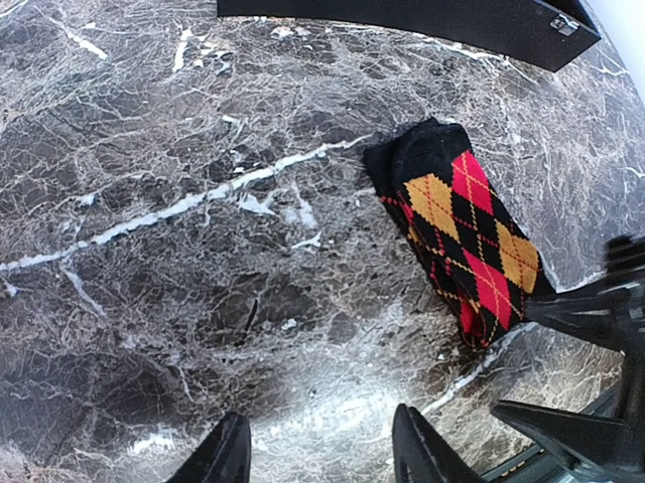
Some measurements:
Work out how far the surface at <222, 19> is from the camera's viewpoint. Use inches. 8.0
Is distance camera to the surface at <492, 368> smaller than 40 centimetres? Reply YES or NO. YES.
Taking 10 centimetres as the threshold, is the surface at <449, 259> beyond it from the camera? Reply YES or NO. YES.
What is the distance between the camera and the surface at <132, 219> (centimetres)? 16.8
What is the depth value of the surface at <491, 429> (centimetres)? 19.4
